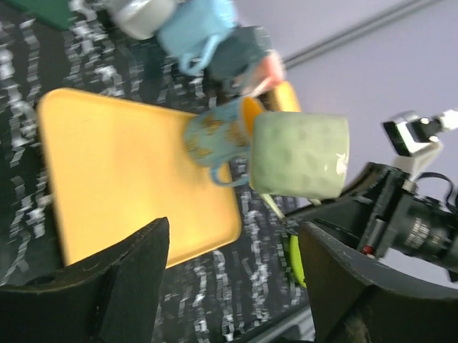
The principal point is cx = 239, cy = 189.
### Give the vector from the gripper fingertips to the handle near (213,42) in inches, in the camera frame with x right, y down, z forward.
(-1.6, -9.9, 12.8)

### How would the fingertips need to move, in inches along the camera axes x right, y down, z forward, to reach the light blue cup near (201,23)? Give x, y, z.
(-2.2, -10.7, 12.2)

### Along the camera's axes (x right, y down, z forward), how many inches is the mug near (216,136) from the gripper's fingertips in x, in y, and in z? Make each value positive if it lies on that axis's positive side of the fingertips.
(-1.2, -3.8, 11.5)

